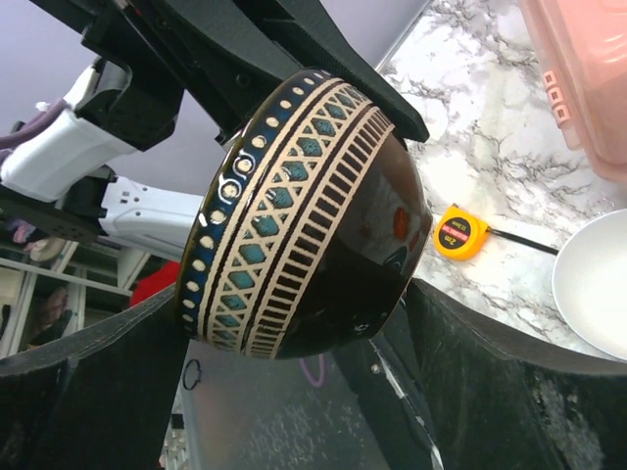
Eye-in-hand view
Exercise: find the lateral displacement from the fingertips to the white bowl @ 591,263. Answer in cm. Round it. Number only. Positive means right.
+24

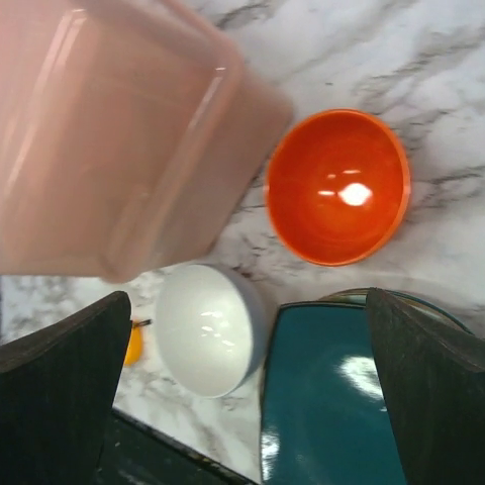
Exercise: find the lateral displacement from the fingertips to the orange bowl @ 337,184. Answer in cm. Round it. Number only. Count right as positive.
+7

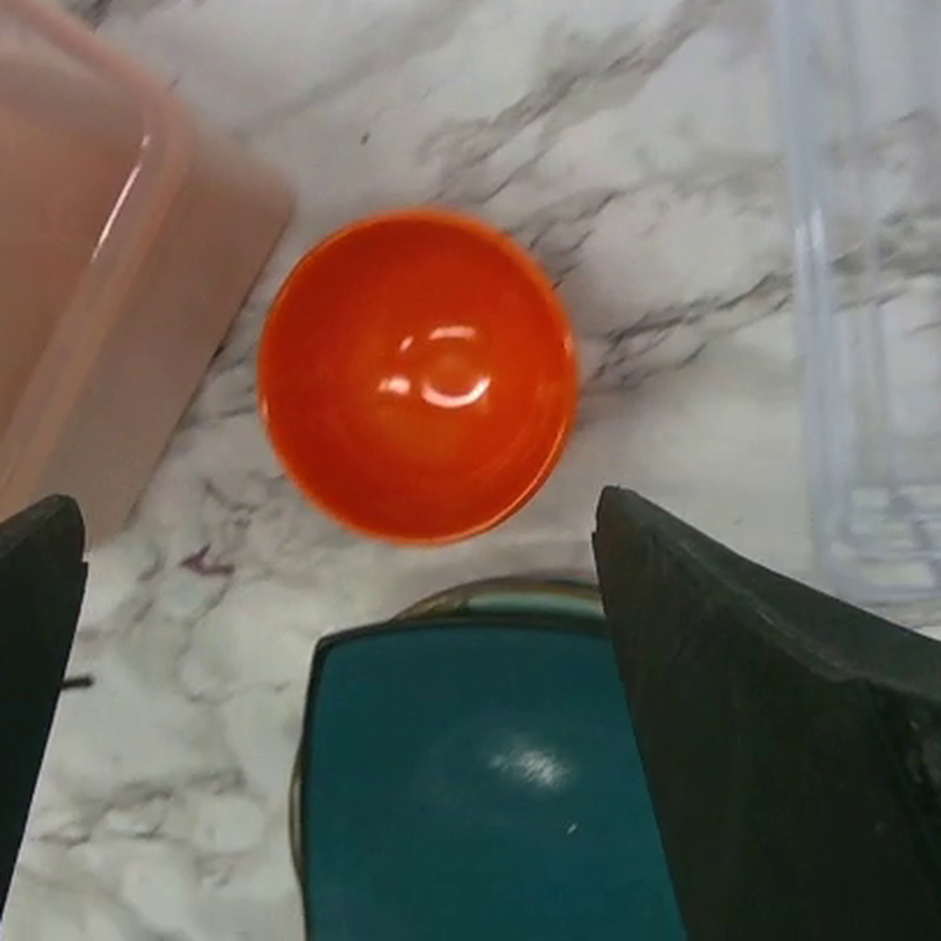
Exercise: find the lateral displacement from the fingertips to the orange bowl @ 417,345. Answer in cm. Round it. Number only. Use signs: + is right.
+2

